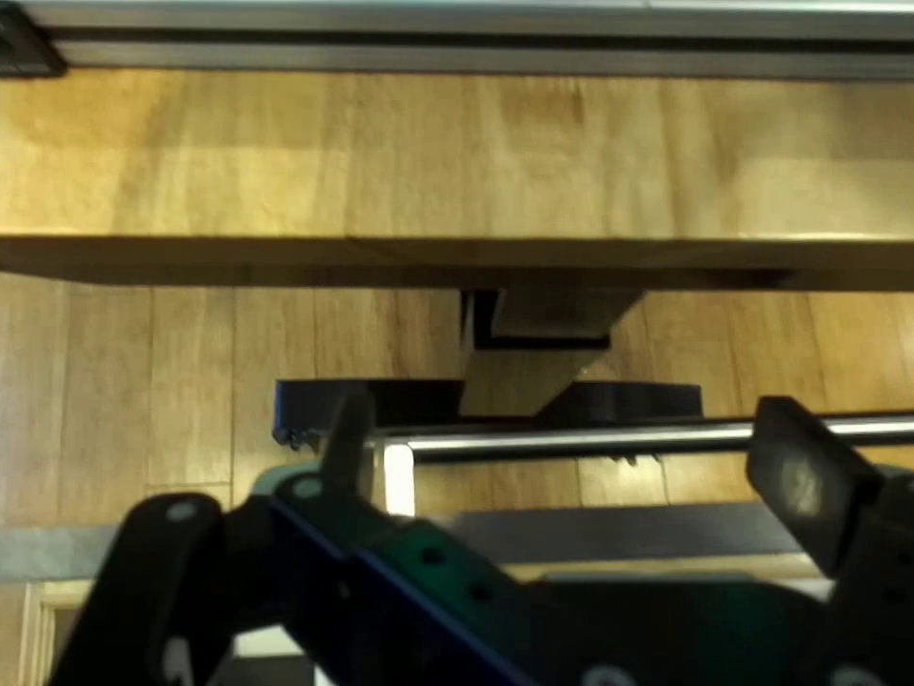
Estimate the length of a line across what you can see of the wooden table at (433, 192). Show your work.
Physical size ≈ 9.4 cm
Edges: (428, 286), (441, 77)
Apparent size = sqrt((441 - 428)^2 + (286 - 77)^2) = 209 px
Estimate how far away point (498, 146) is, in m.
0.262
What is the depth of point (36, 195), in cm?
26.4
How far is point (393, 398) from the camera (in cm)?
103.3
